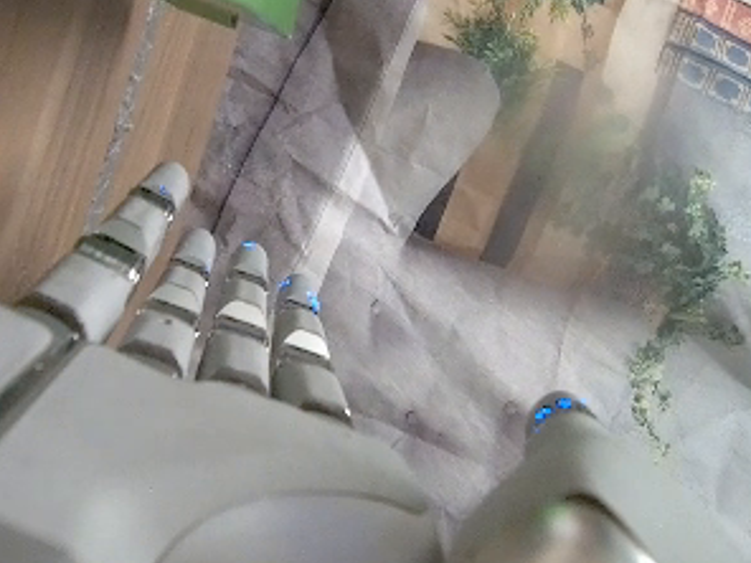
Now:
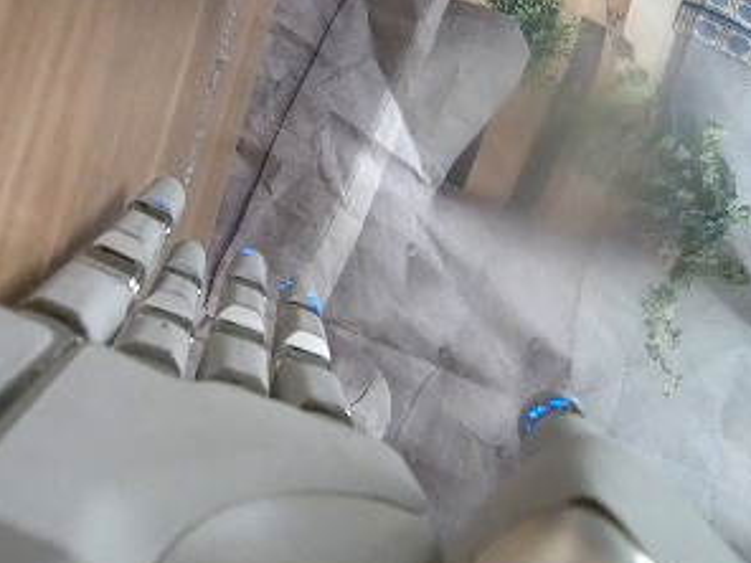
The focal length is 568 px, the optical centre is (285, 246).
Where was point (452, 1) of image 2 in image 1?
[419, 44]
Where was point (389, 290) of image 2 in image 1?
[351, 349]
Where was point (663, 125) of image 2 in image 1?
[645, 175]
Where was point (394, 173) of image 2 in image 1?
[359, 224]
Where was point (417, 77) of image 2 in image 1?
[383, 123]
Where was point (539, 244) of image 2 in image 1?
[515, 300]
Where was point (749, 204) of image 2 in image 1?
[741, 259]
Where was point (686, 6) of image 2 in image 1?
[670, 48]
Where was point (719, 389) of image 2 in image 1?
[712, 458]
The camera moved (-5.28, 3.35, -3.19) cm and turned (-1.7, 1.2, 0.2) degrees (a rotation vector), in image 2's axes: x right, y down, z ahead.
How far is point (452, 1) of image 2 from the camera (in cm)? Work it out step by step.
Same point in image 1: (419, 44)
Lens distortion: small, but non-square pixels can throw off triangulation
Depth by eye ~ 57.0 cm
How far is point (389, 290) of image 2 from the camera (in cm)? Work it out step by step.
Same point in image 1: (351, 349)
Lens distortion: small, but non-square pixels can throw off triangulation
Depth by eye ~ 56.7 cm
